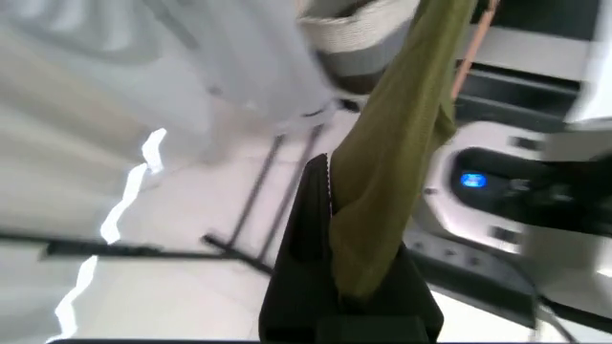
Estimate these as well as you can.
Is point column 71, row 40 or is point column 512, row 262 the farther one from the camera?
point column 71, row 40
Depth-wise, point column 243, row 257 or point column 599, row 269: which comes first?
point column 599, row 269
Work out how far point column 336, row 70 is from the camera's viewpoint. Report lengths in cm. Just the number.
109.5
What's the depth of point column 40, row 118 in this frame? Report lengths in cm. Just the number.
103.4
So how far away from us is point column 103, row 286 in this picture? Report lengths in cm. Just the number.
132.7
